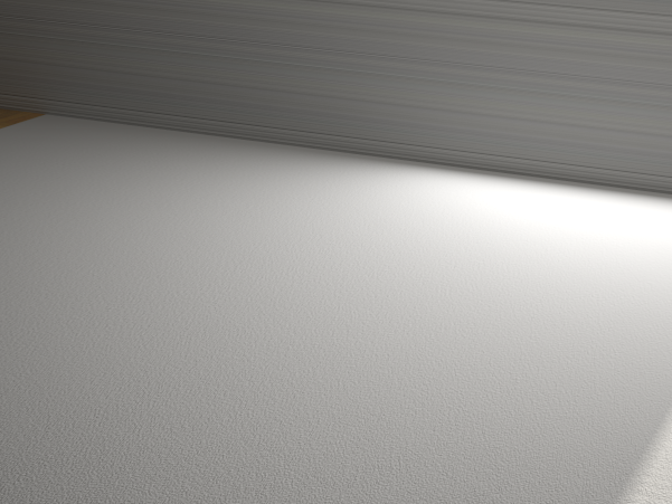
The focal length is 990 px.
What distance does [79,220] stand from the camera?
4.30 metres

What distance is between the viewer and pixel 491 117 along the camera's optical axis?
545 centimetres

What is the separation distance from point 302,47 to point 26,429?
11.2ft

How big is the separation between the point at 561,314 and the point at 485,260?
1.87 ft

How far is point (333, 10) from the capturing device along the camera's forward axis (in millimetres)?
5509

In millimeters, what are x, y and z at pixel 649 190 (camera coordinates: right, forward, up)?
(1708, 5337, 331)

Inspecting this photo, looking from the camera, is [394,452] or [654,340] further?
[654,340]

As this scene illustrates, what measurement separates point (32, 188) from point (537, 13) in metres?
2.74

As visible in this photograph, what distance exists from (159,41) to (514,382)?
142 inches

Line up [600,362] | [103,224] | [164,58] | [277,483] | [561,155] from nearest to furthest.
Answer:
[277,483] < [600,362] < [103,224] < [561,155] < [164,58]

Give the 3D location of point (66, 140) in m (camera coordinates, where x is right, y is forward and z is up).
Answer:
(-1.52, 5.62, 0.63)

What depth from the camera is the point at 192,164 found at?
5.28 m

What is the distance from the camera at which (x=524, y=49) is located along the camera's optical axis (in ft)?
17.3

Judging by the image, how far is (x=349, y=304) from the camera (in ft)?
11.8

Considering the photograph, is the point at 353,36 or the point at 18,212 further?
the point at 353,36

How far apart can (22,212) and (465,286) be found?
195cm

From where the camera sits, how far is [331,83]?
5644 mm

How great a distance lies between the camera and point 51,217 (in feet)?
14.2

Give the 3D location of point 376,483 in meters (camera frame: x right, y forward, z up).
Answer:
(0.10, 2.53, -0.56)

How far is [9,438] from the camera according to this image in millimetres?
2640

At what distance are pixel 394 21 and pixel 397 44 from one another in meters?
0.13

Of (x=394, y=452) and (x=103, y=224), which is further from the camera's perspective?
(x=103, y=224)

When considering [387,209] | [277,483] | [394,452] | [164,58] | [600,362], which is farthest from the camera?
[164,58]
